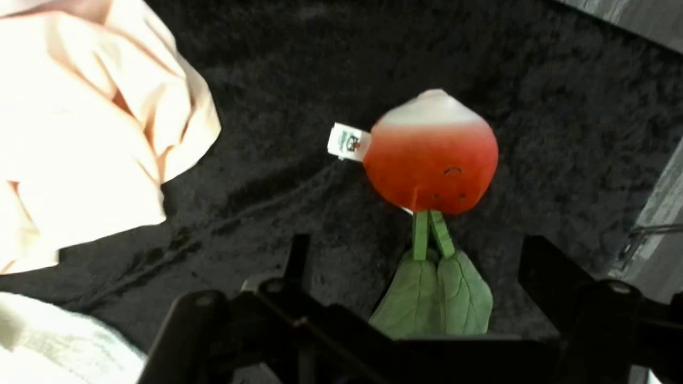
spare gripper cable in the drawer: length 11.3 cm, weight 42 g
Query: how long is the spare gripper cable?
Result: The spare gripper cable is 11.3 cm long.
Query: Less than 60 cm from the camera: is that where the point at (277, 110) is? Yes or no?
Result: yes
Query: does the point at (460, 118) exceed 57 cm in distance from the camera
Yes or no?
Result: no
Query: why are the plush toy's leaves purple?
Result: They aren't purple, the leaves are green.
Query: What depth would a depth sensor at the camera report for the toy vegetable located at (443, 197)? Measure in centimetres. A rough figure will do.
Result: 24
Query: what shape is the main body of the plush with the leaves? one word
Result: round
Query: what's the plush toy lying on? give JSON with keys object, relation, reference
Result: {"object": "plush toy", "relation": "on", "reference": "black fabric"}
